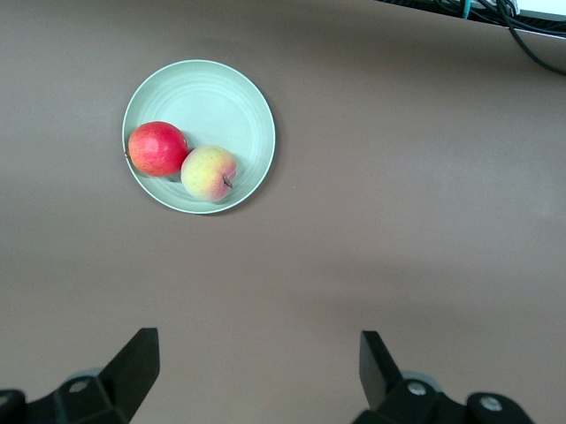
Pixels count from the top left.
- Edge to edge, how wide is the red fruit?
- Somewhere near 7.6cm.
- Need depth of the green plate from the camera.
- 52.3cm, roughly.
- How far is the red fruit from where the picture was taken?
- Somewhere near 46.2cm.
